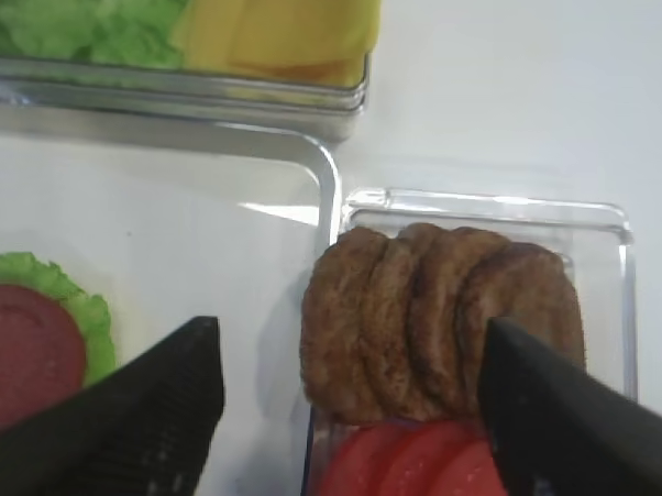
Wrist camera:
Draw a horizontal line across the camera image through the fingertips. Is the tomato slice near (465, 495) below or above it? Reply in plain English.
The tomato slice near (465, 495) appears below the fingertips in the camera image.

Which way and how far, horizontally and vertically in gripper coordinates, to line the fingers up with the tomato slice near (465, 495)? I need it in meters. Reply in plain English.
Aligning the claw with the tomato slice near (465, 495) in the gripper's frame takes 0.05 m to the right and 0.12 m down.

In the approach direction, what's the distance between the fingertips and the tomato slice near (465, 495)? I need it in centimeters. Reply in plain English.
In the pointing direction, the distance still to close between the jaws and the tomato slice near (465, 495) is 8 cm.

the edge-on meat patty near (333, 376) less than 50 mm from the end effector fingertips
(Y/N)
N

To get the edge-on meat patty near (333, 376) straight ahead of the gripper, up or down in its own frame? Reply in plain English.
For pointing at the edge-on meat patty near (333, 376), the required vertical shift in the tool frame is down.

